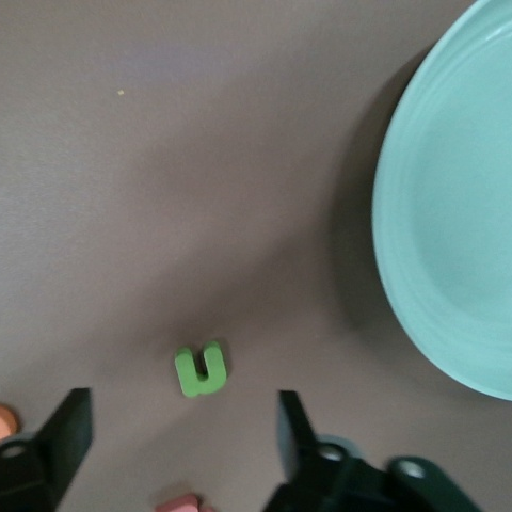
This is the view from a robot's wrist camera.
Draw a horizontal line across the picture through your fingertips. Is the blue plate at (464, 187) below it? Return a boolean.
false

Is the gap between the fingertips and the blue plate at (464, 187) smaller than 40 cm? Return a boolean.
true

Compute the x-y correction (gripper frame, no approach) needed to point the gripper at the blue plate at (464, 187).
right 12.9 cm, up 8.9 cm

